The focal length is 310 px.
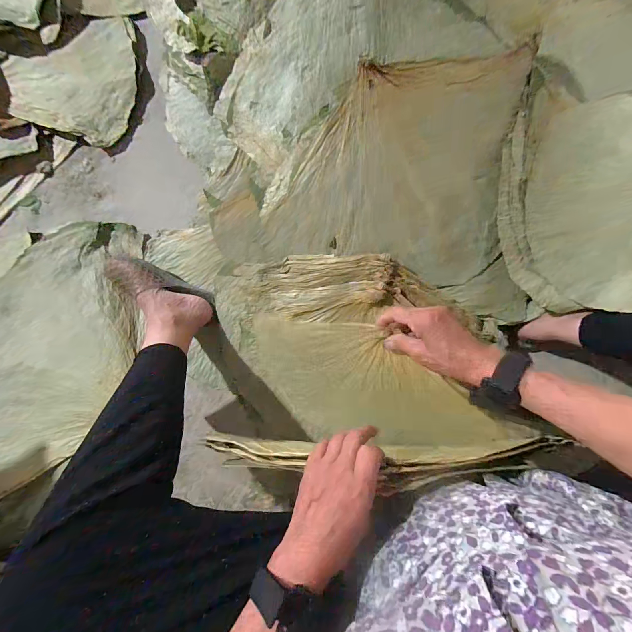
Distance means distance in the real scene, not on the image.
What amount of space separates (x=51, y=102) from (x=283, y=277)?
0.654 meters

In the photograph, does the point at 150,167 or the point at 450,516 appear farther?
the point at 150,167

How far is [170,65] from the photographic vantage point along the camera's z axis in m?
0.635

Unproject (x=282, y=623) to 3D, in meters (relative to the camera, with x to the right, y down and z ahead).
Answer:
(-0.027, 0.240, 0.249)

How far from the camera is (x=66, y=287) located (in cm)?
60.6

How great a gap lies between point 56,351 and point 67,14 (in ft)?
2.418

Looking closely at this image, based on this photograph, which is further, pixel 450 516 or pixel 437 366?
pixel 437 366

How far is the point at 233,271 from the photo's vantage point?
1.837 feet

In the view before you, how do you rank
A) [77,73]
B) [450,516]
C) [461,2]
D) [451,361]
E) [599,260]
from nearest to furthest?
1. [450,516]
2. [451,361]
3. [461,2]
4. [599,260]
5. [77,73]

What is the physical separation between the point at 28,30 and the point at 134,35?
0.217 meters

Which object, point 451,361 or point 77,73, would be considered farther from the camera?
point 77,73

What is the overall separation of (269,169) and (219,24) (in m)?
0.288

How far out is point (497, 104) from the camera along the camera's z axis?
18.60 inches

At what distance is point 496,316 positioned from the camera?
1.776ft

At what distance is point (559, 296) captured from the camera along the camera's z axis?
50.4 centimetres

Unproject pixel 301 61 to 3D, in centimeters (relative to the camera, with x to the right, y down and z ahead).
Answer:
(-2.2, -37.5, 45.3)

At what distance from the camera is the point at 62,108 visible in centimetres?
65.3

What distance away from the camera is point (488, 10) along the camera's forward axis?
461 mm

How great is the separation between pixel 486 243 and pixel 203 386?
1.897 ft

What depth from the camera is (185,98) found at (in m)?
0.655

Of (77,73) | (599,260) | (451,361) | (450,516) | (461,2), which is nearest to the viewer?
(450,516)

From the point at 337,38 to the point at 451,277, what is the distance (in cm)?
39.3

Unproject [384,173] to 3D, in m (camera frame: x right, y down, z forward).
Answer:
(0.107, -0.225, 0.488)
